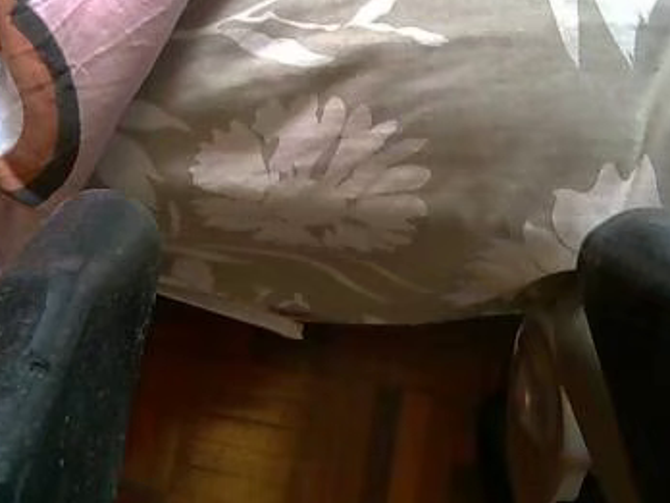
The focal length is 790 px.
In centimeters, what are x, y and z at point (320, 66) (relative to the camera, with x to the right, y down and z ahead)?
(-0.6, -7.5, 31.0)

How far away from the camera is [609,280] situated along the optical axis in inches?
3.72

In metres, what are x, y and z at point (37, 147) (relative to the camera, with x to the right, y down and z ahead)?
(-0.120, -0.042, 0.306)

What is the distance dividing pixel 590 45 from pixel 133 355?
0.255 m

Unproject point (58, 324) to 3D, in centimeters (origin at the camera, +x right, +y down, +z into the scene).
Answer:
(-2.4, 0.6, 6.7)

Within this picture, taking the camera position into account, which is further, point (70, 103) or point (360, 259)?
point (360, 259)

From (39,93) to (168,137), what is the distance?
5.7 centimetres

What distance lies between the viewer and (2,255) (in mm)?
334

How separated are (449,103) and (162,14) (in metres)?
0.118

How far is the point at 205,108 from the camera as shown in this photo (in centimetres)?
32.1

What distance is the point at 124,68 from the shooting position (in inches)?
11.68

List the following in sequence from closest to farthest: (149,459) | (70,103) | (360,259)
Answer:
(70,103) < (360,259) < (149,459)

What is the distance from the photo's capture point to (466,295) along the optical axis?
0.376m

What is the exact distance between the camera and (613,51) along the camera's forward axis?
0.296 m

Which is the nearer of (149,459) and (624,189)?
(624,189)

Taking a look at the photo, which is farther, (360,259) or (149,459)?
(149,459)

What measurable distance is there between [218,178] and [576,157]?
150 mm

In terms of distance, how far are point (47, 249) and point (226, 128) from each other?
253 millimetres

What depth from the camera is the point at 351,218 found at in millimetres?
336

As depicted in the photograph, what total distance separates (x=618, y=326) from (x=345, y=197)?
9.43 inches

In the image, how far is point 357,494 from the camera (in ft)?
2.309

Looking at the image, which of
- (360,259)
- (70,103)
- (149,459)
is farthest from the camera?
(149,459)

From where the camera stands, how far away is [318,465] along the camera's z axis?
0.712m
